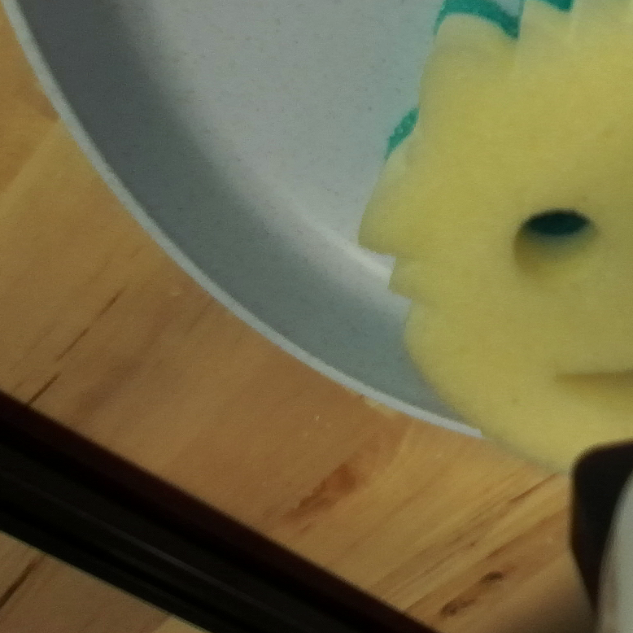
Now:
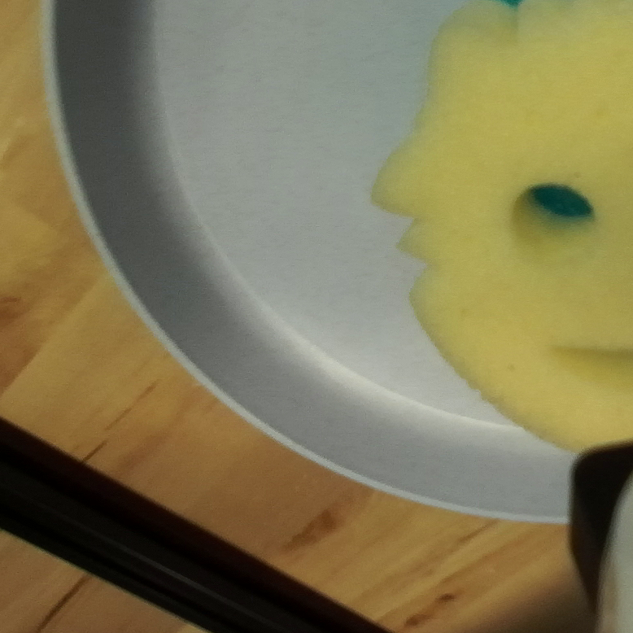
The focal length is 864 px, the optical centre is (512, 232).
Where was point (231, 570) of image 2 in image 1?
[222, 546]
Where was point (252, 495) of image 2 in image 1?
[248, 446]
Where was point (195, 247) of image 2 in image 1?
[171, 84]
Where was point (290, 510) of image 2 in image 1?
[296, 465]
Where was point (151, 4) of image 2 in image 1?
out of view
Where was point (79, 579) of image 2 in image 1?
[29, 562]
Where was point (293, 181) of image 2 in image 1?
out of view
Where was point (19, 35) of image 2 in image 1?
out of view
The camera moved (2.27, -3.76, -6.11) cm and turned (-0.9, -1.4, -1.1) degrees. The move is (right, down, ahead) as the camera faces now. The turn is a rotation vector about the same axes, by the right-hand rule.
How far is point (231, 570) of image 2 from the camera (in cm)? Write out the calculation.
Same point in image 1: (222, 546)
Lens distortion: small
With the camera's turn undone = (222, 546) rotated by (0.9, 1.4, 1.1) degrees = (241, 523)
Shift in y = 523 − 570 = -47 px
Pixels from centre = 523 − 232 = 291 px
Depth = (focal length × move down − pixels from centre × move ahead) / shift = (864 × (-3.76) − 291 × (-6.11)) / (-47) = (-3248.64 − (-1778.01)) / (-47) = -1470.63 / (-47) = 31.3 cm
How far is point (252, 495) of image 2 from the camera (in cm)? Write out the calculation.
Same point in image 1: (248, 446)
Lens distortion: small
With the camera's turn undone = (248, 446) rotated by (0.9, 1.4, 1.1) degrees = (268, 425)
Shift in y = 425 − 495 = -70 px
Pixels from centre = 425 − 232 = 193 px
Depth = (focal length × move down − pixels from centre × move ahead) / shift = (864 × (-3.76) − 193 × (-6.11)) / (-70) = (-3248.64 − (-1179.23)) / (-70) = -2069.41 / (-70) = 29.6 cm
